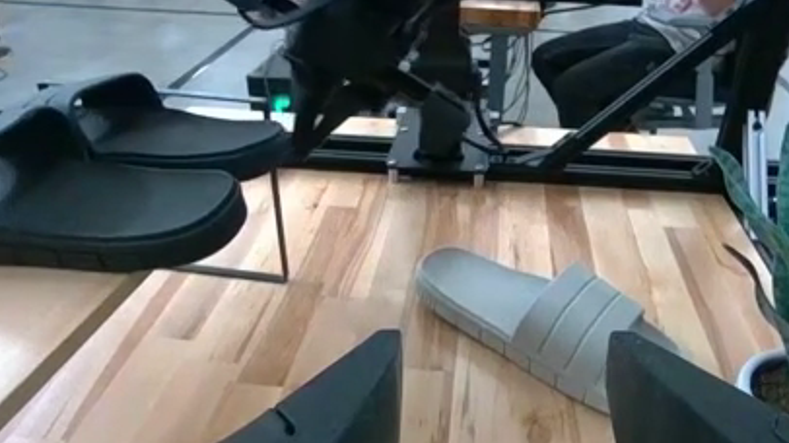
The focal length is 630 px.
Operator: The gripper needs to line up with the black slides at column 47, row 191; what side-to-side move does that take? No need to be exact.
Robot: Left: 26 centimetres
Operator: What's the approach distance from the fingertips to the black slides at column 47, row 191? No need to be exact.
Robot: 28 centimetres
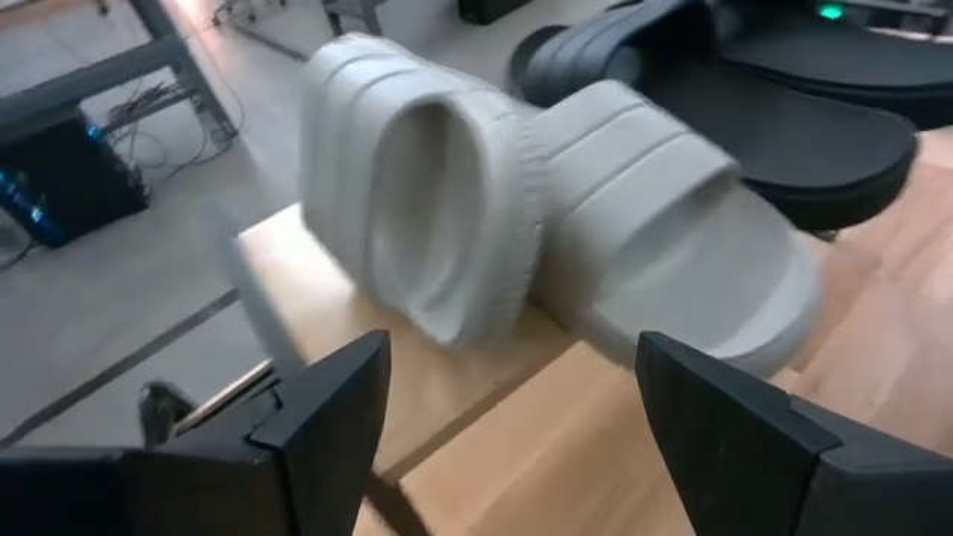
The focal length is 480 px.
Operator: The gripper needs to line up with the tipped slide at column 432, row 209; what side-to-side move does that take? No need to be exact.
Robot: Left: 3 centimetres
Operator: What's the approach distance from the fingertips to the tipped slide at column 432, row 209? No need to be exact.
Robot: 9 centimetres
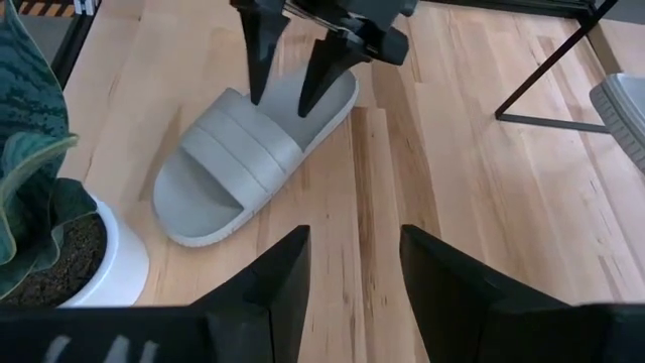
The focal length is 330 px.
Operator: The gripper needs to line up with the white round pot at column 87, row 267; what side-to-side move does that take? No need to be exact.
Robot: Left: 17 centimetres
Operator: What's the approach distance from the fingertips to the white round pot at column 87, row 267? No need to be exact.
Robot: 8 centimetres
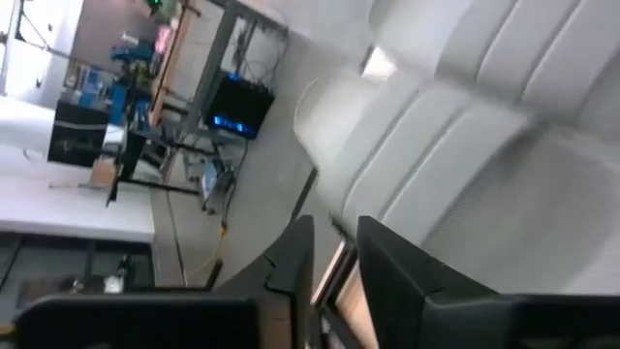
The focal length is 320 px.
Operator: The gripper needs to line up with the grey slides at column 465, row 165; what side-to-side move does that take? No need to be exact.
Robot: Right: 5 centimetres
